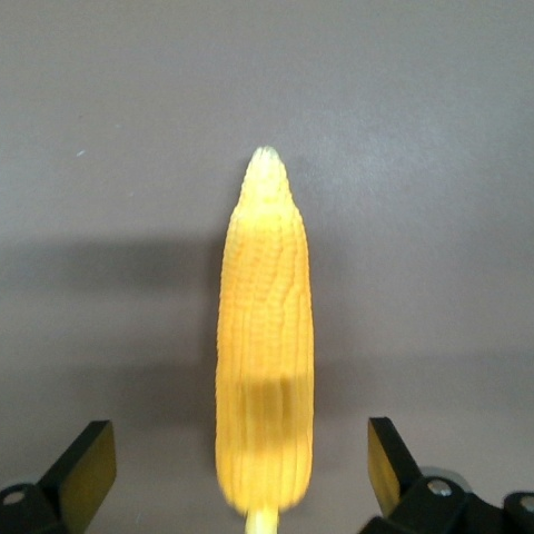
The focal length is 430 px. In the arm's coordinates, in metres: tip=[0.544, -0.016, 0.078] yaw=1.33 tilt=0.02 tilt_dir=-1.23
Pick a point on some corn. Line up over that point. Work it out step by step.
Corn: at (265, 356)
Spot straight below the gripper: (247, 388)
Error right in the picture ≈ 0.008 m
Error up in the picture ≈ 0.014 m
Picture right, in the arm's axes = (cos(yaw), sin(yaw)) = (cos(1.33), sin(1.33)) = (0.238, 0.971)
Picture up, in the arm's axes = (-sin(yaw), cos(yaw)) = (-0.971, 0.238)
Move = error right × picture right + error up × picture up = 0.008 × (0.238, 0.971) + 0.014 × (-0.971, 0.238) = (-0.012, 0.011) m
New position = tip + move = (0.544, -0.016) + (-0.012, 0.011) = (0.532, -0.005) m
Length of the move = √((-0.012)² + 0.011²) = 0.016 m
Lined up before the move (within 0.02 m)? 0.016 < 0.02, so yes
